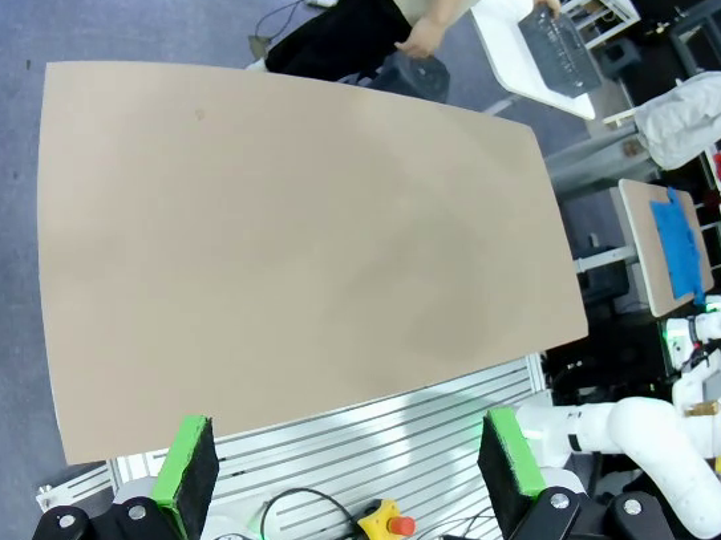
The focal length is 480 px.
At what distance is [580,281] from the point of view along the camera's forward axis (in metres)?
2.364

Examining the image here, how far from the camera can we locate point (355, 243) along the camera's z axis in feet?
2.701

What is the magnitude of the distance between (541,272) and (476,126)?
1.265ft

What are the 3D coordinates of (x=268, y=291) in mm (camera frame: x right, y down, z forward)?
(-137, 31, 712)

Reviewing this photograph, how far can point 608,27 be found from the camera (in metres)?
3.881

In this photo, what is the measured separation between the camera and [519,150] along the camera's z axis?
120.3 centimetres

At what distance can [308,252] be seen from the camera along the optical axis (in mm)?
767

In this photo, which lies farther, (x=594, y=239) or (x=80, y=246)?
(x=594, y=239)

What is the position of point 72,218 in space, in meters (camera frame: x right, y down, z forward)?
(-0.392, -0.075, 0.574)

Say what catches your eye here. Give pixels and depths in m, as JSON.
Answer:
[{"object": "bare light-brown rectangular table", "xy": [298, 258], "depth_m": 0.755}]

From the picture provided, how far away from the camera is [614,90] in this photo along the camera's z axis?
165.61 inches

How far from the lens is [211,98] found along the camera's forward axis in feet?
2.429

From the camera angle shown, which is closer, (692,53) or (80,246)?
(80,246)

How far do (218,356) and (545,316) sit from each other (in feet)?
2.510

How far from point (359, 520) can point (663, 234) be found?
1.948 m

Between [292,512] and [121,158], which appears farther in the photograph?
[292,512]

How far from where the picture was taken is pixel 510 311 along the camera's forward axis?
1.008 meters

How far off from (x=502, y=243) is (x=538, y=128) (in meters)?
2.499
